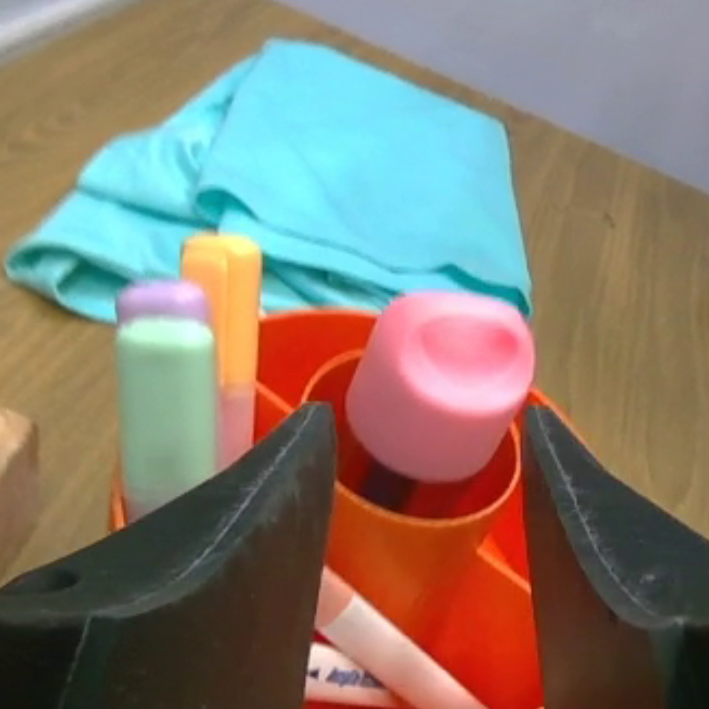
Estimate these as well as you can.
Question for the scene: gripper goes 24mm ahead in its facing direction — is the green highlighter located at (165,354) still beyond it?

yes

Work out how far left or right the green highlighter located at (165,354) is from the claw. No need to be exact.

That's 6cm to the left.

